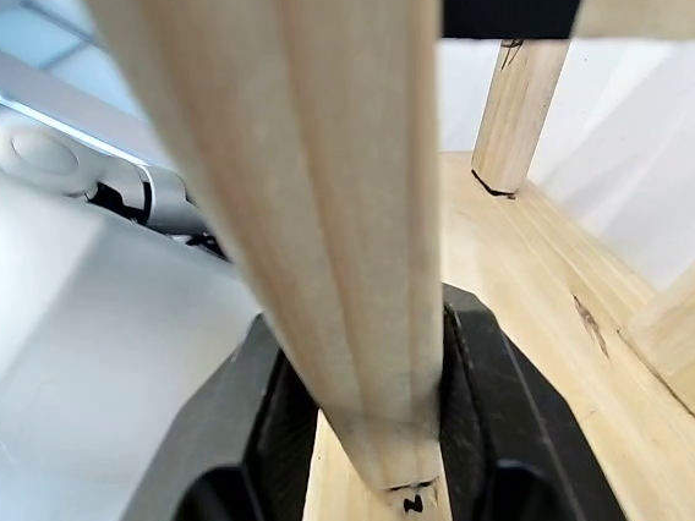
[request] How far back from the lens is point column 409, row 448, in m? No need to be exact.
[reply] Roughly 0.08 m
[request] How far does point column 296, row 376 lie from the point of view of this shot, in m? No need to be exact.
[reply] Roughly 0.06 m
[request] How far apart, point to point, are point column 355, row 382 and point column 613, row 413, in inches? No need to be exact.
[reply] Roughly 5 in
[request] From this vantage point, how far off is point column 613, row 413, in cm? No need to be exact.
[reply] Roughly 13 cm
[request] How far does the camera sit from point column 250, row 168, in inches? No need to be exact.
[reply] Roughly 2 in
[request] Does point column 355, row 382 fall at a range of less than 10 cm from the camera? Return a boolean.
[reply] True
